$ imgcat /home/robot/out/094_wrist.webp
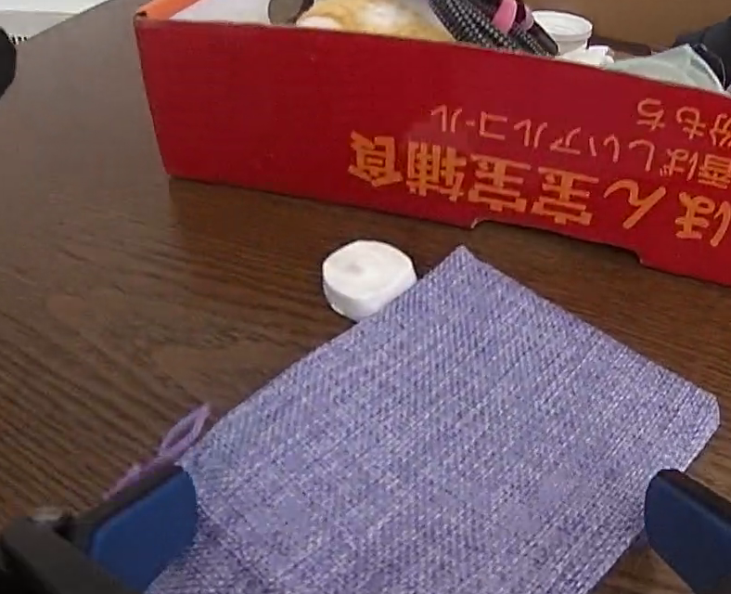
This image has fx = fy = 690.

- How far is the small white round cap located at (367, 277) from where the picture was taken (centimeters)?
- 21.0 cm
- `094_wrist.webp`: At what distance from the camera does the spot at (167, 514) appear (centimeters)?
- 11.7 cm
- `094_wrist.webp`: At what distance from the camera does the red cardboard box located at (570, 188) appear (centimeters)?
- 21.4 cm
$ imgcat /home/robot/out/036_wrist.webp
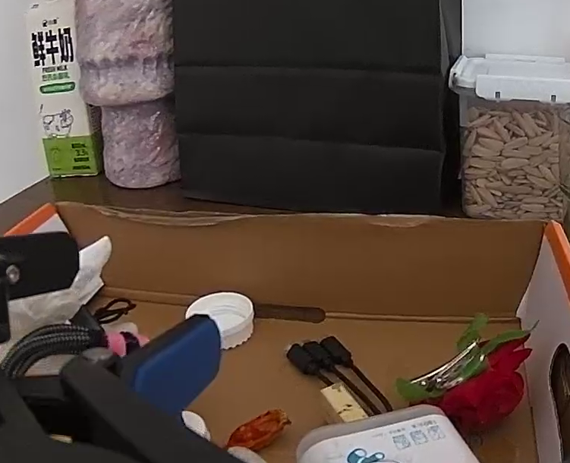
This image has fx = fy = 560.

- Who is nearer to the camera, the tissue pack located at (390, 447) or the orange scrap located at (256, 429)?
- The tissue pack
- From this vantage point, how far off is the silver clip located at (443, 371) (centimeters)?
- 25.0 cm
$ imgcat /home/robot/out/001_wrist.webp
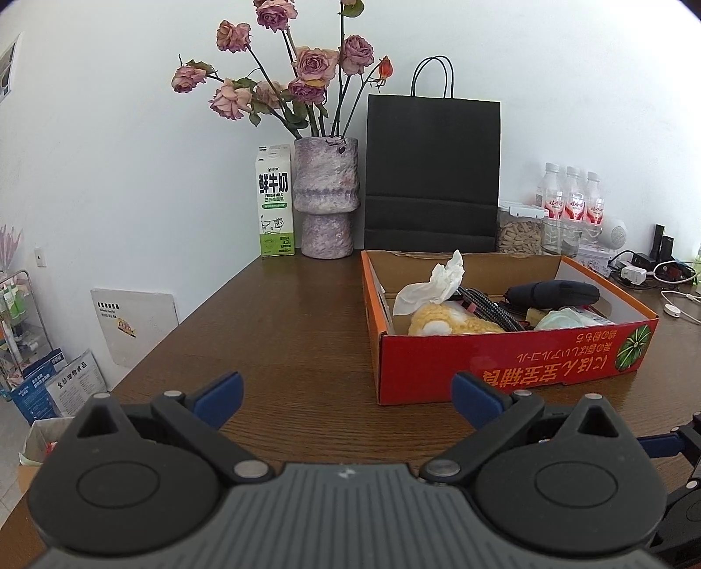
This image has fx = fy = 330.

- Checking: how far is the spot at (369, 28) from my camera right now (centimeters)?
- 54.3 cm
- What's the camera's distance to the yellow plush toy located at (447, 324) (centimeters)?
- 28.2 cm
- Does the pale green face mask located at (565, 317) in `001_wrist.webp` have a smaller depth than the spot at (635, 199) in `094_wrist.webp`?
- No
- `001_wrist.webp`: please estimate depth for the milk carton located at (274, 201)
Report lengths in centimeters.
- 63.2 cm
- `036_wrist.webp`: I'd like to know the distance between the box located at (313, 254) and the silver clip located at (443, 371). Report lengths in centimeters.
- 11.4 cm
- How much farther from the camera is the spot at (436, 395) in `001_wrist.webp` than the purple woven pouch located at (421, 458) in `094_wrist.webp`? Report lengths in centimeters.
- 9.6 cm
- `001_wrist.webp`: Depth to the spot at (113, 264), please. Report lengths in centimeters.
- 86.9 cm
